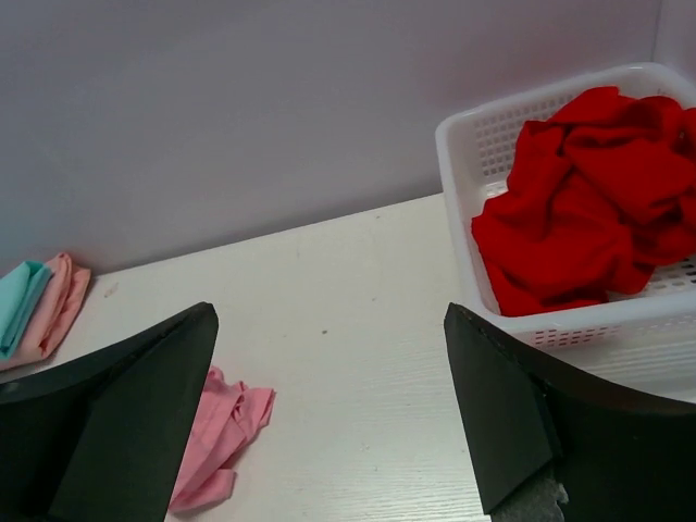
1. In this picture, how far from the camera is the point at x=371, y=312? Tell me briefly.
Approximately 52.2 centimeters.
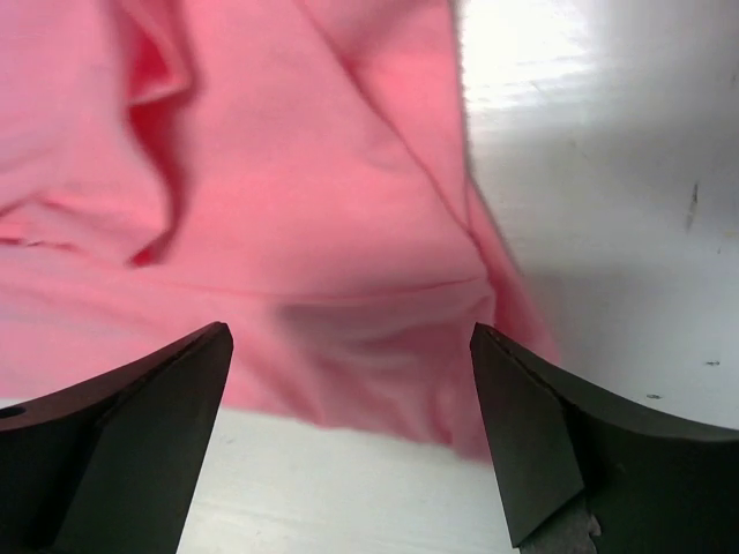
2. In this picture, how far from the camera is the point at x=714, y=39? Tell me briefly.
Approximately 12.3 centimeters.
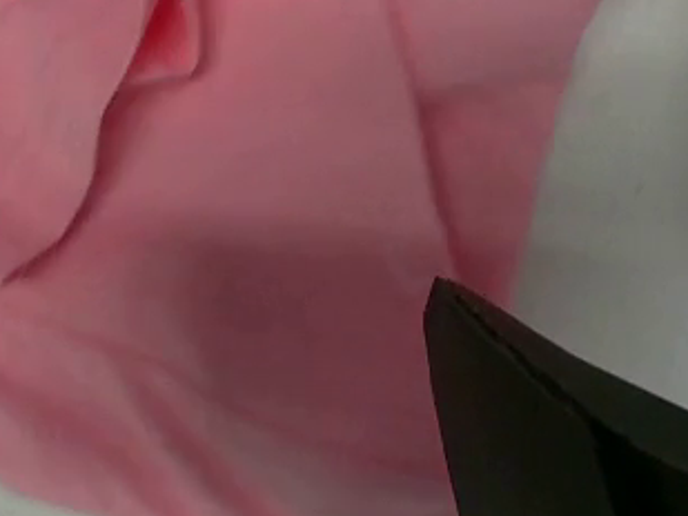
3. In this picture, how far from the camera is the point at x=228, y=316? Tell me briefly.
Approximately 24.7 centimeters.
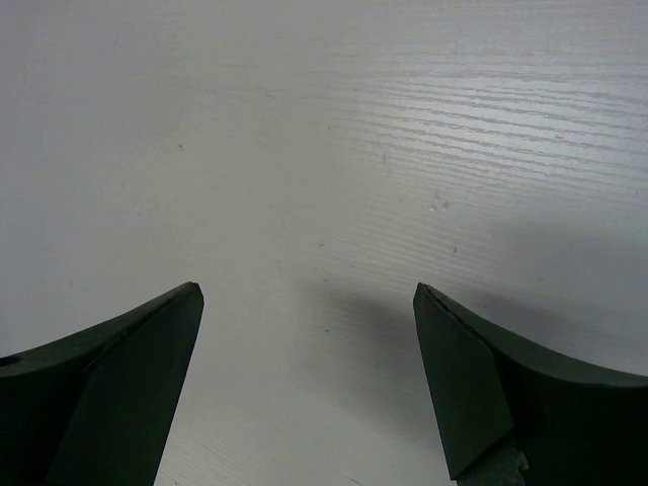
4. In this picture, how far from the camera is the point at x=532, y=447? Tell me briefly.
Approximately 6.8 centimeters.
